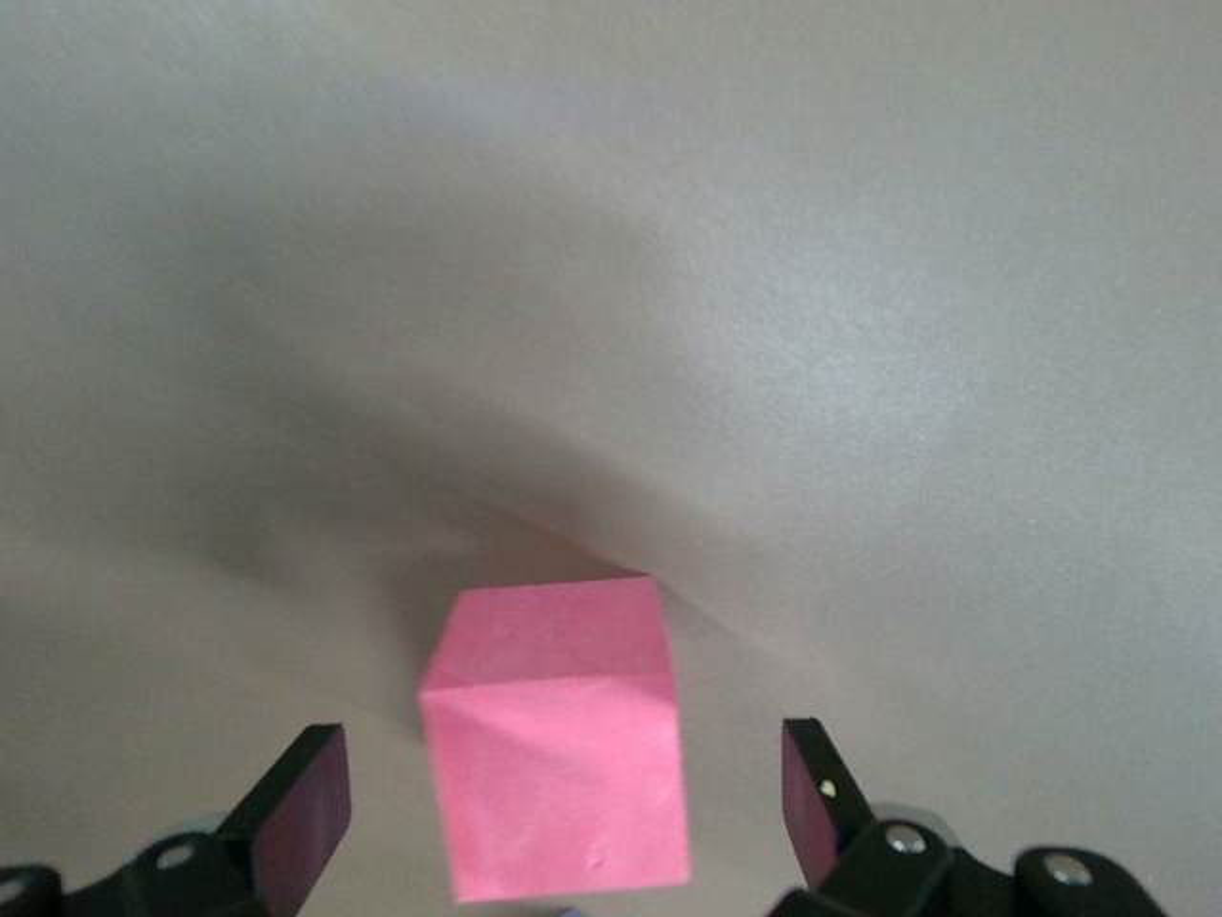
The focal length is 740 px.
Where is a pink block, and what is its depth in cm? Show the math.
Position in the image: (548, 702)
Edges: (430, 749), (678, 728)
Apparent span = √((678 − 430)² + (749 − 728)²) = 249 px
True span ≈ 5.9 cm
Depth = focal length × true span ÷ apparent span = 740 × 5.9 ÷ 249 = 17.5 cm
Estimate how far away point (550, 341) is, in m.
0.205
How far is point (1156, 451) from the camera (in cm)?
21.7
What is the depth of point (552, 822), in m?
0.180
